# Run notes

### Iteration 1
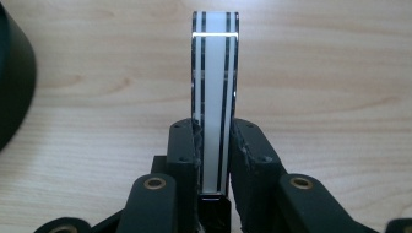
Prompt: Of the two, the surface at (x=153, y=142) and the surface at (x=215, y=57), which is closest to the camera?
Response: the surface at (x=215, y=57)

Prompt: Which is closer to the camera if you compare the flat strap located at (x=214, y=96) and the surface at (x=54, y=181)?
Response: the flat strap located at (x=214, y=96)

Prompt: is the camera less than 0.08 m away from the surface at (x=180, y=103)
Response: no

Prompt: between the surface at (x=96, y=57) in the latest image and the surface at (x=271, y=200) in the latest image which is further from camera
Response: the surface at (x=96, y=57) in the latest image

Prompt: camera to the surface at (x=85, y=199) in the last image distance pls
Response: 0.141 m


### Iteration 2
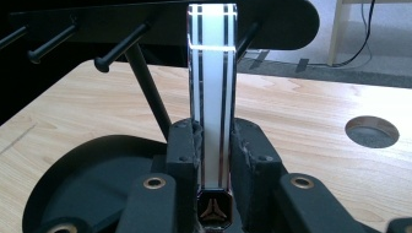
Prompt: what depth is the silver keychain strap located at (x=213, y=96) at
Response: 0.094 m

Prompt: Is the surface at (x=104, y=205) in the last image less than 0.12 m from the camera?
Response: no

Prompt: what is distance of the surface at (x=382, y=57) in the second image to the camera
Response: 1.424 m

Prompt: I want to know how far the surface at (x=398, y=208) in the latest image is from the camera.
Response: 0.232 m

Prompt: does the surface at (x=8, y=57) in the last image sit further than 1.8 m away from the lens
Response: no

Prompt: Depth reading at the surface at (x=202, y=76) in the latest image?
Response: 0.092 m

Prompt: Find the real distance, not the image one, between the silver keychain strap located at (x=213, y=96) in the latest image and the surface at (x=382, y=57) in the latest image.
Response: 1.636 m

